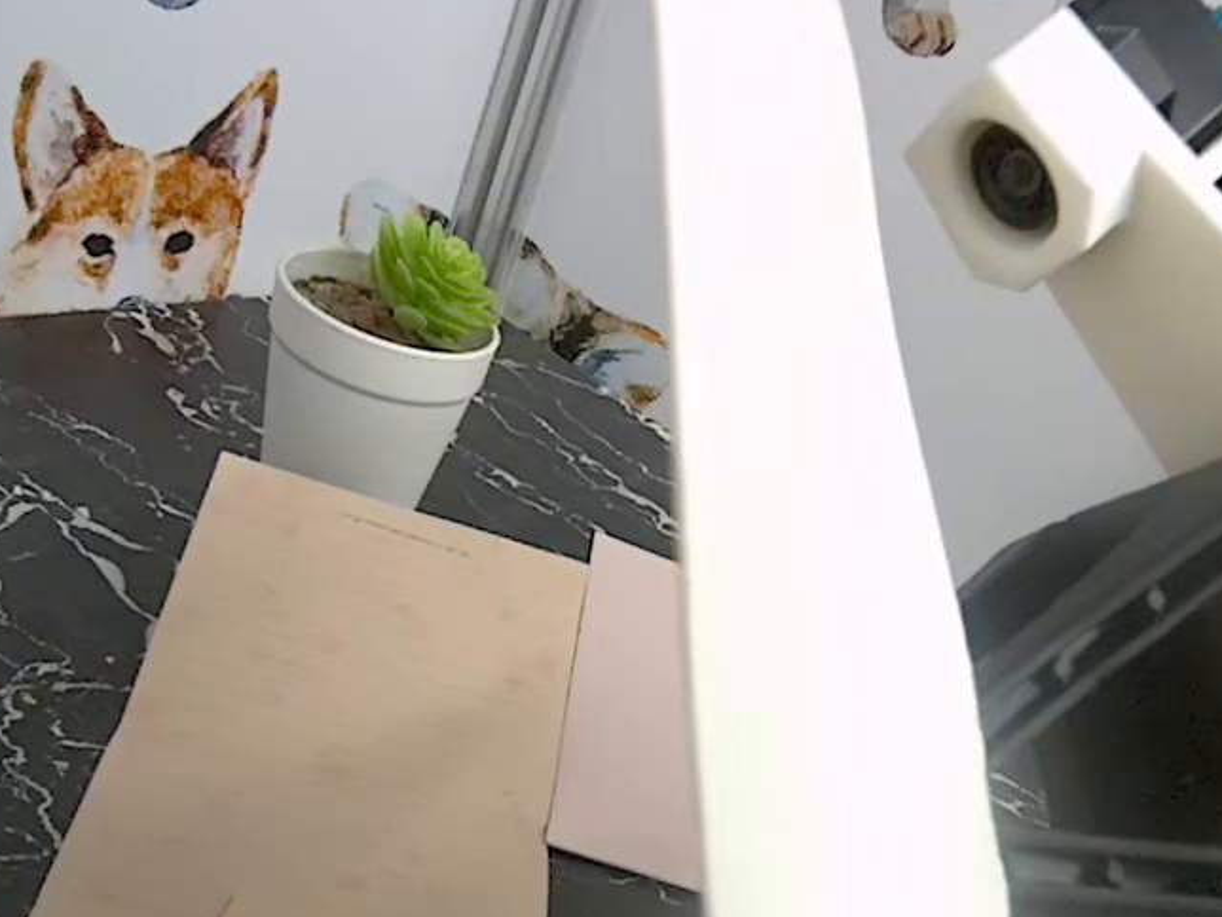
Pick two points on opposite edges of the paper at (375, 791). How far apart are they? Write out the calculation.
True size ≈ 13.7 cm
Opposite edges: (125, 714), (544, 844)
Size in pixels = √((544 - 125)² + (844 - 714)²) = 439 px
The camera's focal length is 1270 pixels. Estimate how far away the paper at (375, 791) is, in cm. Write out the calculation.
Depth = focal length × true size / size in pixels = 1270 × 13.7 / 439 = 39.6 cm
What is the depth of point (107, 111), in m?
0.595
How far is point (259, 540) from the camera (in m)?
0.443
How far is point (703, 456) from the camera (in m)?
0.086
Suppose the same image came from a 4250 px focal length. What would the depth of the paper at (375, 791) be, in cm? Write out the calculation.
Depth = focal length × true size / size in pixels = 4250 × 13.7 / 439 = 132.6 cm
